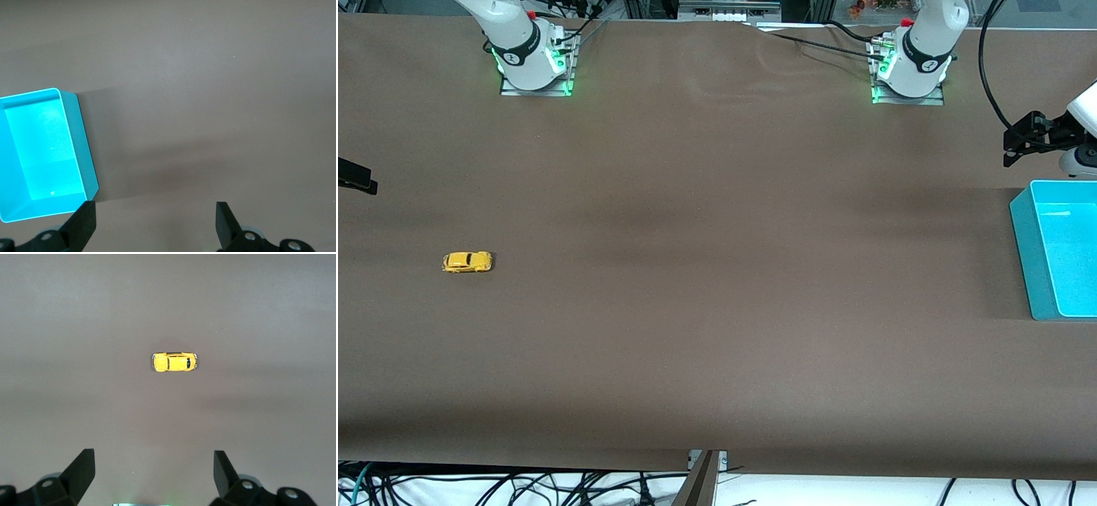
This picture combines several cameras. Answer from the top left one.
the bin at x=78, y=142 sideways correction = Left 22.7 centimeters
